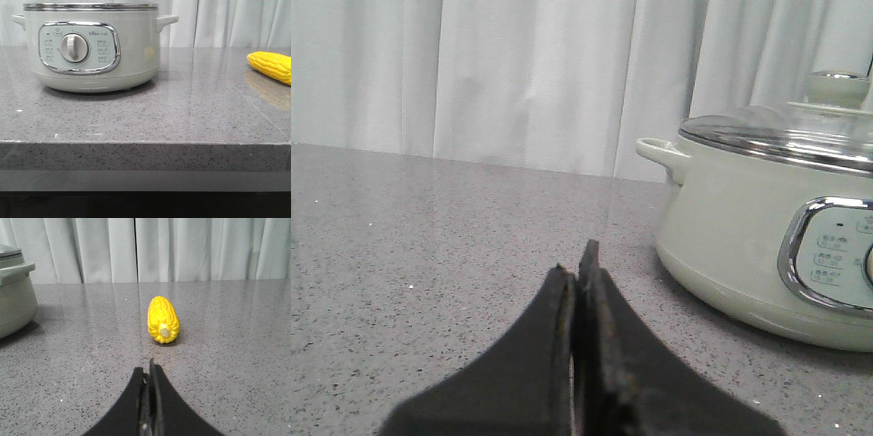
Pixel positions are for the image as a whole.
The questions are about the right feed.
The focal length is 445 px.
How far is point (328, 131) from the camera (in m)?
0.771
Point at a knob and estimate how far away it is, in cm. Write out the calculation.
Position in the image: (837, 86)
Edge pixels: (835, 105), (839, 73)
Span in the image = √((839 − 835)² + (105 − 73)²) = 32 px
Physical span ≈ 2.5 cm
Depth = focal length × physical span / span in the image = 445 × 2.5 / 32 = 34.8 cm
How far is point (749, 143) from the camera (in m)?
0.308
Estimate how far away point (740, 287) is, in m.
0.316
